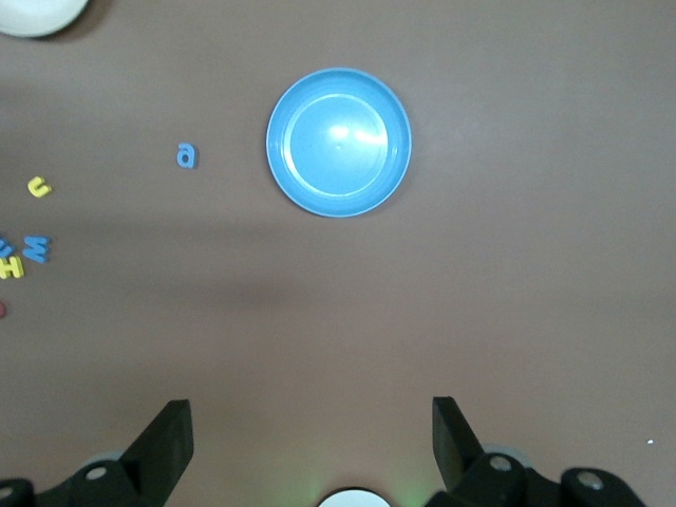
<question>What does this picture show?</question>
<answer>A plain brownish-grey surface holds a blue plate, a few small colourful letters and part of a white round object, with black gripper parts at the bottom edge.</answer>
<question>Please tell me the depth of the blue plate at (338, 142) as seen from the camera. Use cm.</question>
<answer>57.1</answer>
<question>i need the depth for the spot at pixel (468, 277)
Use cm.</question>
<answer>62.1</answer>
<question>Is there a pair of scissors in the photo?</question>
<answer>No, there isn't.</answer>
<question>In terms of depth, which comes first from the camera: the spot at pixel (631, 379) or the spot at pixel (638, 24)?</question>
<answer>spot at pixel (638, 24)</answer>
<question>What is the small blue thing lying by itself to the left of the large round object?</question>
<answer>A letter "a"</answer>
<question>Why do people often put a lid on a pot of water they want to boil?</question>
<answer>A lid keeps heat in, so the water boils sooner.</answer>
<question>The spot at pixel (621, 167) further away than the spot at pixel (470, 436)? Answer yes or no.</question>
<answer>yes</answer>
